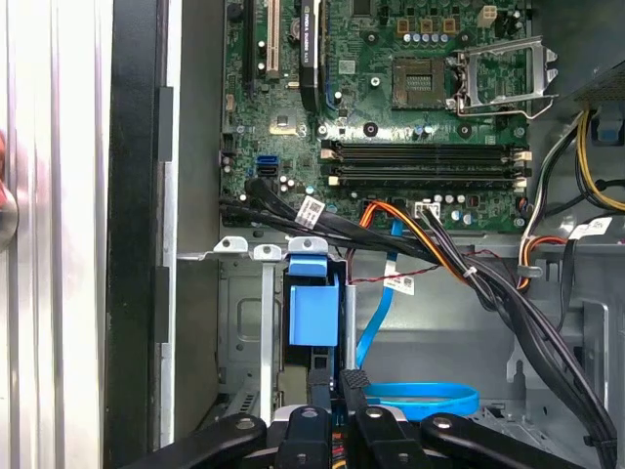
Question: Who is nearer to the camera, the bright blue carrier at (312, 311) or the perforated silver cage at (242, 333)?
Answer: The bright blue carrier.

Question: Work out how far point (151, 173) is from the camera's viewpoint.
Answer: ~0.159 m.

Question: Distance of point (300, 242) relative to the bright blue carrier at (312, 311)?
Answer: ~0.031 m.

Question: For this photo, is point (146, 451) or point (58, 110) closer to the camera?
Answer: Point (146, 451).

